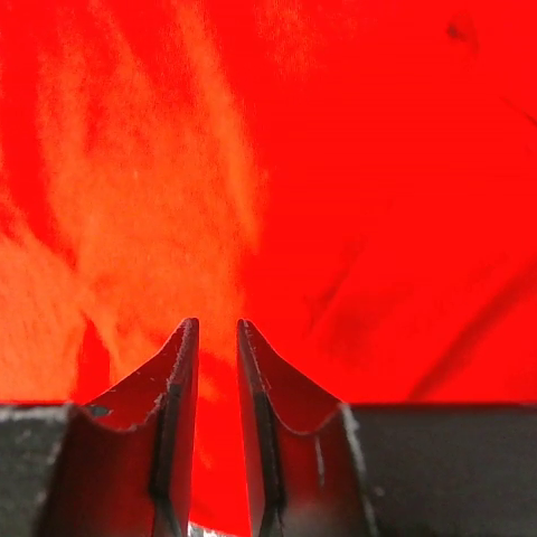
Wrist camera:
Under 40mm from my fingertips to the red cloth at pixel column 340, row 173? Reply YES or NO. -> NO
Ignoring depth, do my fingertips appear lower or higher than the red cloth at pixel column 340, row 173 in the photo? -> lower
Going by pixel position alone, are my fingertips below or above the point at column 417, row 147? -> below
